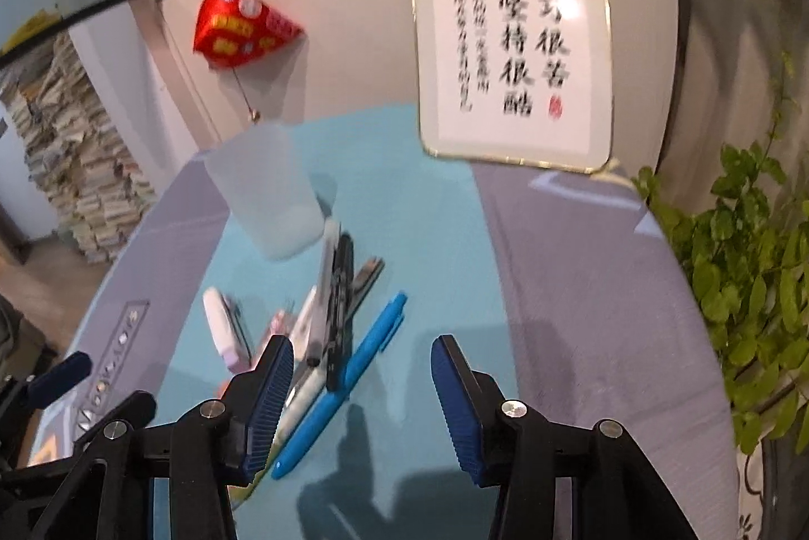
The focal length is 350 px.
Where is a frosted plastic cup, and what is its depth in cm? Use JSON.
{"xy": [257, 173], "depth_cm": 23.7}
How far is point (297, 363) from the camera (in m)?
0.208
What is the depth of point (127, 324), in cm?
28.1
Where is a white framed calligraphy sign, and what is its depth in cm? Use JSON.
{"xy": [511, 9], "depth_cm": 23.7}
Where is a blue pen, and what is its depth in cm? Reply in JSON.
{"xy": [387, 322], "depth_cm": 21.3}
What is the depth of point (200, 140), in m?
0.710
